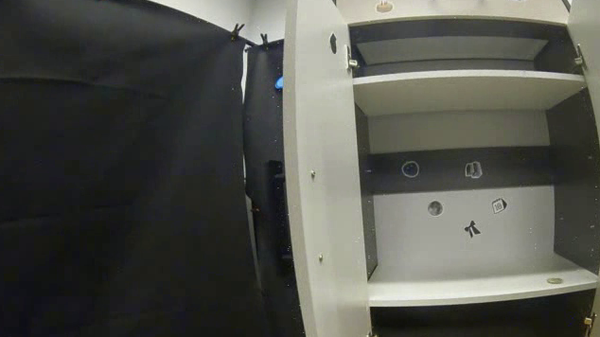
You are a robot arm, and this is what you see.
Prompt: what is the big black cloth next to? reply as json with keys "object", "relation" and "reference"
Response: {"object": "black cloth", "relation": "next to", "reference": "cabinet"}

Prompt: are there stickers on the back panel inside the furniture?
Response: yes, there are

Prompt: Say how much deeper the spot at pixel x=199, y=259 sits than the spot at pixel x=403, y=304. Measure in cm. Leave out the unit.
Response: 39.7

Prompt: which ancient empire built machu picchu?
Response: the inca empire

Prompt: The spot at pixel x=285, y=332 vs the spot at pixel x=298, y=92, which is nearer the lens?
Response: spot at pixel x=298, y=92

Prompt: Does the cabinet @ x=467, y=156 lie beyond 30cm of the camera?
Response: Yes

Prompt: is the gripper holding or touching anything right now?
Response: no, nothing visible

